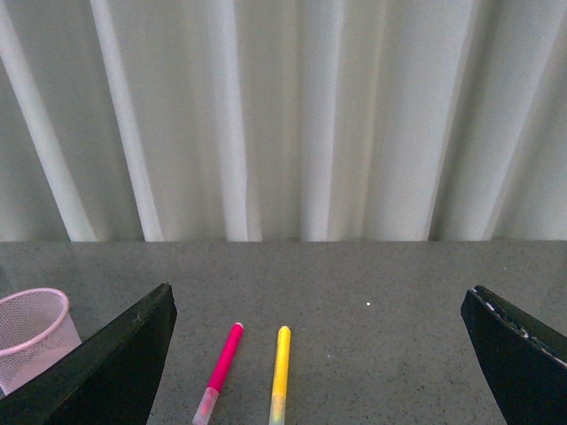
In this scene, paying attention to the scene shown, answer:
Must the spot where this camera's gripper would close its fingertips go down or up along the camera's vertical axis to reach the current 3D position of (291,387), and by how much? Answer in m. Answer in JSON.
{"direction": "down", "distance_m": 0.166}

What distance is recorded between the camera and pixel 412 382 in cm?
39.2

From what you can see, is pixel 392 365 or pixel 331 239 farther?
pixel 331 239

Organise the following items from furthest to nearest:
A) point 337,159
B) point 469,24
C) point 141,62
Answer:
1. point 337,159
2. point 141,62
3. point 469,24

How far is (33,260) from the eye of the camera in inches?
23.81

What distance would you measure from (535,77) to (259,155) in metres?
0.412

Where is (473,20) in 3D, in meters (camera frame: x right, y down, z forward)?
(0.245, -0.254, 0.452)

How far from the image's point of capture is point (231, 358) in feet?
1.364

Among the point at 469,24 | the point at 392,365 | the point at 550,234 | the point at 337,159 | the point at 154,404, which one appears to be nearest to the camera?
the point at 154,404

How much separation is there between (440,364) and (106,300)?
46.0cm

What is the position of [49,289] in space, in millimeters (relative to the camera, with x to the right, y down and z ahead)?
(-261, 81, 388)

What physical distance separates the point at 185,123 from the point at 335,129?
243mm

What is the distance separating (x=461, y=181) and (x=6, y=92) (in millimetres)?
753

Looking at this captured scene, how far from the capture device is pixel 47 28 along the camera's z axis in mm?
482

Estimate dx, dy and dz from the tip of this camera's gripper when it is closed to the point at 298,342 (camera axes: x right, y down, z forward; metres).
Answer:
(0.010, 0.136, 0.343)

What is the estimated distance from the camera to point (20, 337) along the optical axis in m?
0.389

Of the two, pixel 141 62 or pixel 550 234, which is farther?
pixel 550 234

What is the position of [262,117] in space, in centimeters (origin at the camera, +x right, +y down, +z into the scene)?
(-3.3, -15.6, 55.3)

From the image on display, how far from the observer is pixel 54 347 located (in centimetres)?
35.2

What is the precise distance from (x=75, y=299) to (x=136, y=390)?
0.524 metres

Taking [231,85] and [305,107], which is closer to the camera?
[231,85]

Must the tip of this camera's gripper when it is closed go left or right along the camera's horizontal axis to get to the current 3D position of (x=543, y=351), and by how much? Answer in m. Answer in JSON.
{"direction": "right", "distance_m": 0.045}

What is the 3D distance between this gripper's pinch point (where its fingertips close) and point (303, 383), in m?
0.334

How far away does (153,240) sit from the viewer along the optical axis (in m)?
0.654

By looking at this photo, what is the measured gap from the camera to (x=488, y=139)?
1.826 feet

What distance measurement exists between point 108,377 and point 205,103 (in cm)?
53.8

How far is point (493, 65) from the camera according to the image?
512 millimetres
